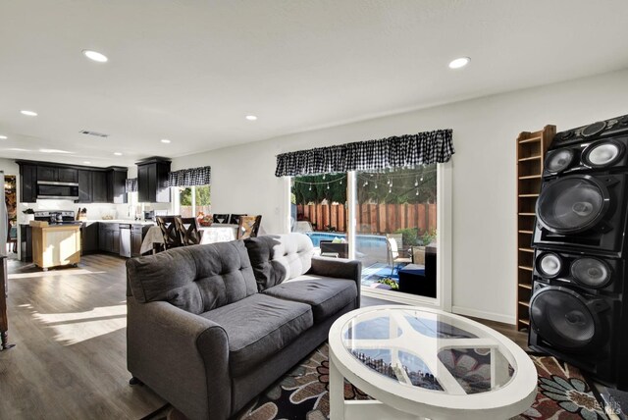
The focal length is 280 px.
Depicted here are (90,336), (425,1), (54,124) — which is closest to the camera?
(425,1)

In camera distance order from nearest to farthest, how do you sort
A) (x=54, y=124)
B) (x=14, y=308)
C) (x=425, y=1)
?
(x=425, y=1) < (x=14, y=308) < (x=54, y=124)

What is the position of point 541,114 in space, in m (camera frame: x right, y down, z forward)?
(2.15, -0.90, 2.63)

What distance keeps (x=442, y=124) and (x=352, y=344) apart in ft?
8.68

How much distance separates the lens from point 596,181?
189cm

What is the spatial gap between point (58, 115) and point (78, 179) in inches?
174

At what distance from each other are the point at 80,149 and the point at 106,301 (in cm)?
358

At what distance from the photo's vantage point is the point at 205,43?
1.96 m

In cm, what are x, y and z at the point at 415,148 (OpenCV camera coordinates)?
(117, -71, 320)

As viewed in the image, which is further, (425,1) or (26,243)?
(26,243)

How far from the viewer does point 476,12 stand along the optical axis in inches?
64.7

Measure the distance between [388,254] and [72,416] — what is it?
10.8 ft

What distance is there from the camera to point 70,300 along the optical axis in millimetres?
3475

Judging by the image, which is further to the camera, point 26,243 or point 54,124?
point 26,243

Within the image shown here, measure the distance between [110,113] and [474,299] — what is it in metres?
4.70

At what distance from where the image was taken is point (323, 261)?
3.07 m

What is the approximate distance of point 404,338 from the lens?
65.0 inches

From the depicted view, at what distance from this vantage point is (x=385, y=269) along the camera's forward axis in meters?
3.83

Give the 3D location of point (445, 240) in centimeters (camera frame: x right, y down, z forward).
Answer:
(146, 34, 309)

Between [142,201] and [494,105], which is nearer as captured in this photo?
[494,105]

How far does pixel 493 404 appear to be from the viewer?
1.02 metres

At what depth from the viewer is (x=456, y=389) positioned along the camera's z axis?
3.91ft

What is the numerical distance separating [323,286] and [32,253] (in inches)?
254
